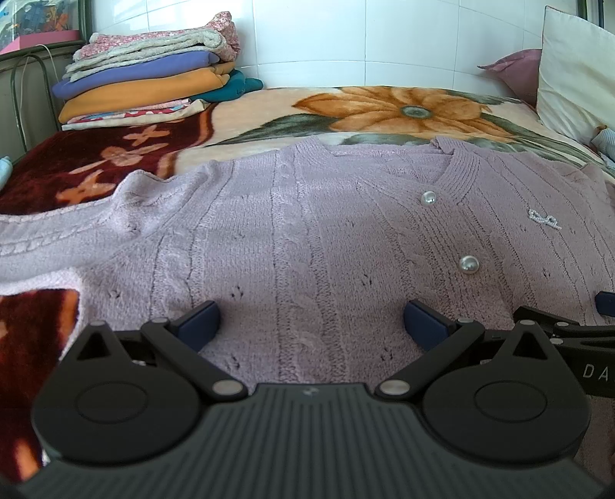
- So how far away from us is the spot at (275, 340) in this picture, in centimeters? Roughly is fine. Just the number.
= 13
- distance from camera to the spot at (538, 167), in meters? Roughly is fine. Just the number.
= 0.26
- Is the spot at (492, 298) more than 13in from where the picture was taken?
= No.
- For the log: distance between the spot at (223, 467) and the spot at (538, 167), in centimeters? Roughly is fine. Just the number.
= 39
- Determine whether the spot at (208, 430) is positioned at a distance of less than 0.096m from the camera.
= Yes.
